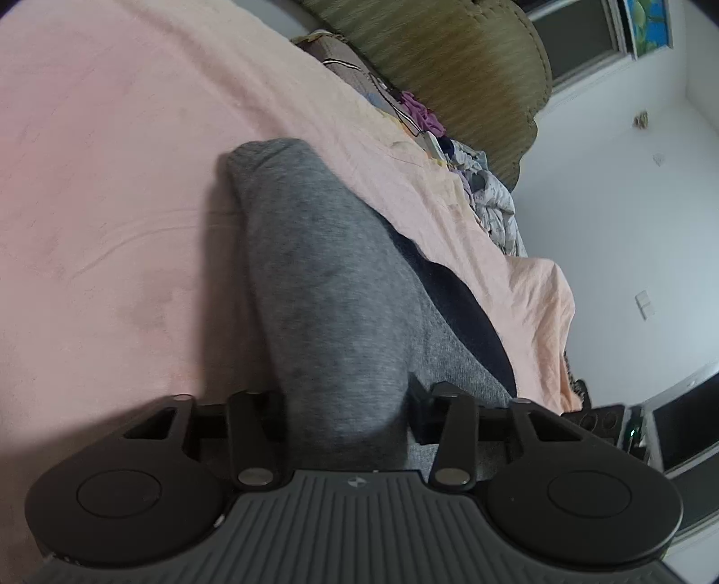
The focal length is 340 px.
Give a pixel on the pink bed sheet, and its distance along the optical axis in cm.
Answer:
[112, 180], 11.7 cm

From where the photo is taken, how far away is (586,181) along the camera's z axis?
1857 mm

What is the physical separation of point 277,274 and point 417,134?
115.9 centimetres

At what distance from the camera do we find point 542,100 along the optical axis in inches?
55.17

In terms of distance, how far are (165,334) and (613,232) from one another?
243.9 centimetres

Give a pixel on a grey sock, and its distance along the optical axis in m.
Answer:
(314, 269), 0.118 m

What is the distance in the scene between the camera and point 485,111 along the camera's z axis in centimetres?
143.9

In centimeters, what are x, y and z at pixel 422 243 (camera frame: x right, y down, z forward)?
(7.4, -6.6, 37.6)

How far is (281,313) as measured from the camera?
115mm

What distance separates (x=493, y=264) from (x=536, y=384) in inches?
10.67

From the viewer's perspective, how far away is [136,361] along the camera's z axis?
0.105 meters

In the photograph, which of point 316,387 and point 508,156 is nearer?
point 316,387

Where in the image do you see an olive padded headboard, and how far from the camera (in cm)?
(450,67), 119.6 cm

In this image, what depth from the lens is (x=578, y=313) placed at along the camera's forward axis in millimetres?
1809

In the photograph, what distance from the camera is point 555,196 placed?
6.536 ft

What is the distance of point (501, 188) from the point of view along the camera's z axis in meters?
1.204

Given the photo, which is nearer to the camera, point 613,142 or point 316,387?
point 316,387

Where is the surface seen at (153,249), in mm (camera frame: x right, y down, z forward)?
(-90, -23, 127)

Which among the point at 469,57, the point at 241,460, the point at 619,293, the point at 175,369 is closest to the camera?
the point at 241,460

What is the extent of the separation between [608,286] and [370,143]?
204.1 centimetres
